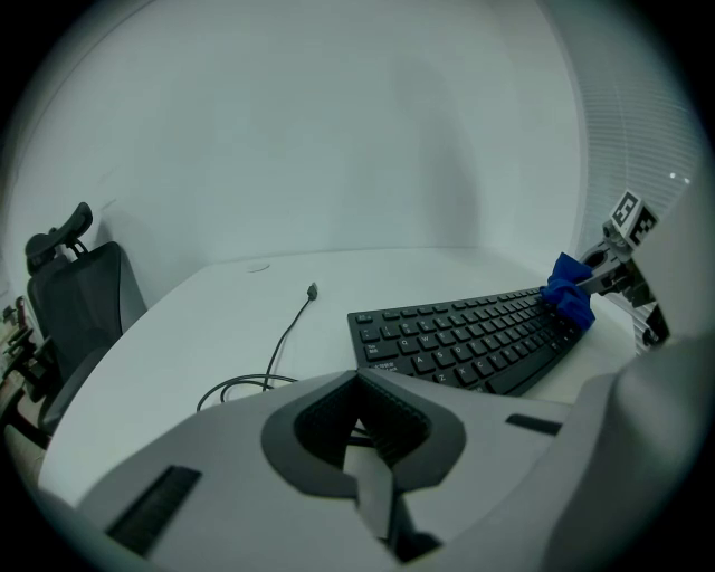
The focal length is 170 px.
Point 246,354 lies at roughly fifteen centimetres from the camera.
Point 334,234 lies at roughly forty-five centimetres from the camera.
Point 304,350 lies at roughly sixteen centimetres from the camera.
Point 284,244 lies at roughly forty-three centimetres from the camera.
